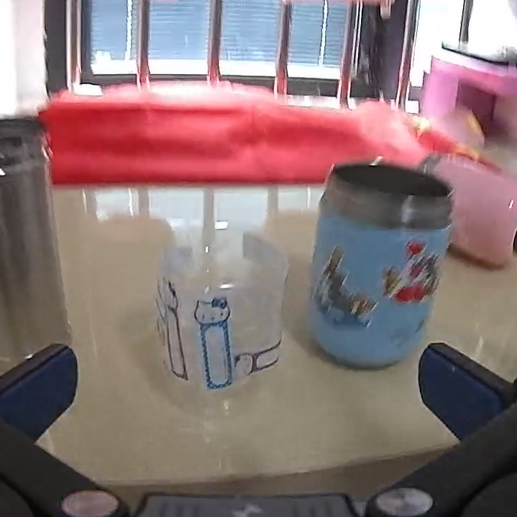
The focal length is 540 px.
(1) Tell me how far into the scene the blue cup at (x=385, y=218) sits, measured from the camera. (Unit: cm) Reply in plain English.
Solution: The blue cup at (x=385, y=218) lies at roughly 29.1 cm from the camera.
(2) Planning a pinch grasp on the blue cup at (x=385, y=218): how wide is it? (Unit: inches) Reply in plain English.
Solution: A grasp on the blue cup at (x=385, y=218) requires a jaw opening of about 3.0 in.
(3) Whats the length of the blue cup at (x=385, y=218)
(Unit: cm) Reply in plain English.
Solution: At full length, the blue cup at (x=385, y=218) measures close to 12.9 cm.
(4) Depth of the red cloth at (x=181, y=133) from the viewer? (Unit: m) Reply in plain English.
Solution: From where the picture was taken, the red cloth at (x=181, y=133) is about 0.718 m away.
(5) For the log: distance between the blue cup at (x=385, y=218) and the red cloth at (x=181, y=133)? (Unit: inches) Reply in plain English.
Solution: The 3D distance between the blue cup at (x=385, y=218) and the red cloth at (x=181, y=133) comes to 18.6 in.
